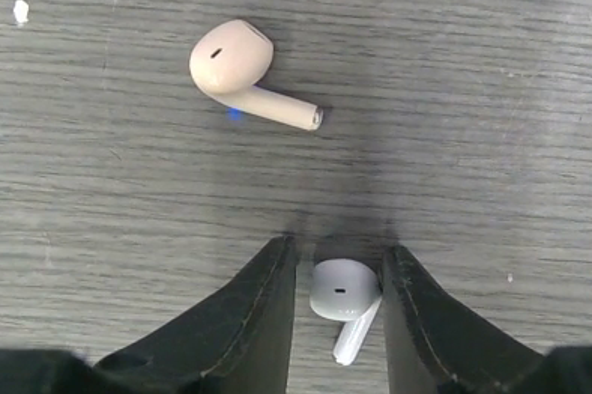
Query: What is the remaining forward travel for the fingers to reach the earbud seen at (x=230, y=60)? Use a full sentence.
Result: The earbud seen at (x=230, y=60) lies ahead of the gripper tips, along the gripper axis, by 1.8 cm.
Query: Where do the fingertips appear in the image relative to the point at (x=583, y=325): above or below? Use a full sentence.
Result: In the image, the fingertips are above the point at (x=583, y=325).
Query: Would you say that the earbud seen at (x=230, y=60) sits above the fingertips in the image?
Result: Yes.
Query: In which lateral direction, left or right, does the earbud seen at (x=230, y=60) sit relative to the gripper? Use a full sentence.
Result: Relative to the gripper, the earbud seen at (x=230, y=60) is on the left.
